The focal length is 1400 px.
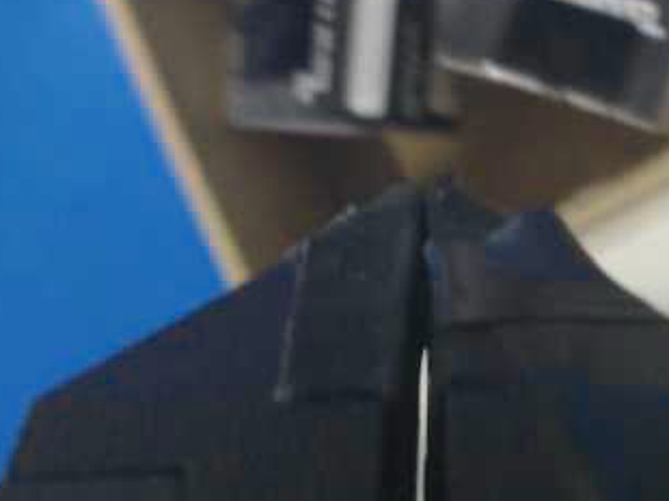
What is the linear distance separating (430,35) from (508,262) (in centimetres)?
24.1

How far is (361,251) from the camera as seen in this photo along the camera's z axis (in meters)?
0.127

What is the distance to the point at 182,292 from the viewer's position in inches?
17.21

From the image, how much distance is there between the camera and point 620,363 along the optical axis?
9.7cm

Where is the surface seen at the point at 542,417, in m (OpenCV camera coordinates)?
(0.013, 0.011, 0.088)

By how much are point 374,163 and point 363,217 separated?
27.1 centimetres

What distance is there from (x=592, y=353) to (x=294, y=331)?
2.2cm

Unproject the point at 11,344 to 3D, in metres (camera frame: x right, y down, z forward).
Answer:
(-0.105, 0.031, 0.463)

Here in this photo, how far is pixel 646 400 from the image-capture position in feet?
0.295

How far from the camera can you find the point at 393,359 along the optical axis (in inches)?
3.95

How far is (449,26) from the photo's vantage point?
13.54 inches

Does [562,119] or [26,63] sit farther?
[26,63]

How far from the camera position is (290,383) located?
0.308 feet

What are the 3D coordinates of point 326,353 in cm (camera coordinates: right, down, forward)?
(-0.1, 0.7, 10.0)

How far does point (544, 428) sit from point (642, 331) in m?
0.020

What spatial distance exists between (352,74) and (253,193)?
1.75 inches

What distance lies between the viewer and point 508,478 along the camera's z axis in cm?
8.8

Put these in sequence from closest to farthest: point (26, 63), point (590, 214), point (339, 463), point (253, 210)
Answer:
point (339, 463)
point (590, 214)
point (253, 210)
point (26, 63)

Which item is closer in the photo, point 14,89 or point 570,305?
point 570,305

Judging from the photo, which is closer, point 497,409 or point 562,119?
point 497,409

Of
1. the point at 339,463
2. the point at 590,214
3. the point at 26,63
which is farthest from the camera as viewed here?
the point at 26,63

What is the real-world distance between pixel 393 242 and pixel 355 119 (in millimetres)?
227

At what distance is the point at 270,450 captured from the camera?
0.275 feet
